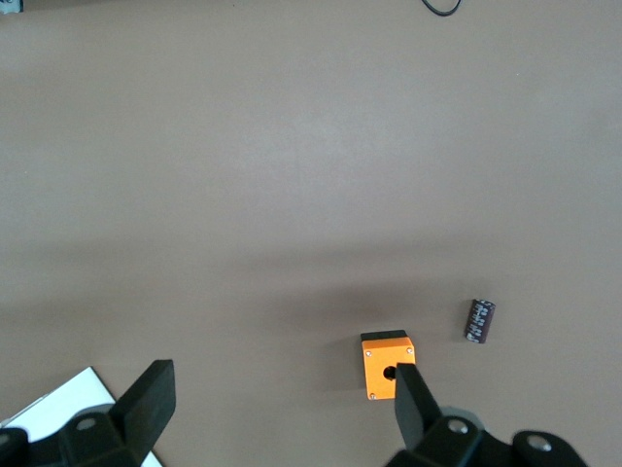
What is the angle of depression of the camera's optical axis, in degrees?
82
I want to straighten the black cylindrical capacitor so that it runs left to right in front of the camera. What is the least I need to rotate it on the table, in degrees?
78
